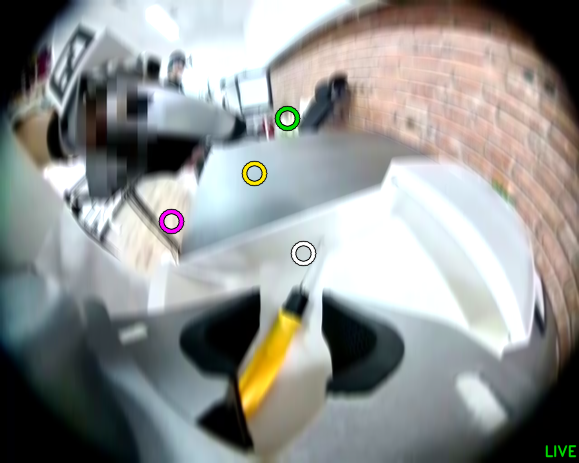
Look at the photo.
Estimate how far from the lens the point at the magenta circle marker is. 51.9 in
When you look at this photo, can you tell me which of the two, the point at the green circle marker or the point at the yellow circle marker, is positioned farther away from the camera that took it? the point at the green circle marker
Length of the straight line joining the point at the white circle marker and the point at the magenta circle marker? 72.1 in
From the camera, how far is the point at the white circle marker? 5.1 in
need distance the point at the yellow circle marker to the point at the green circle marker 32.4 in
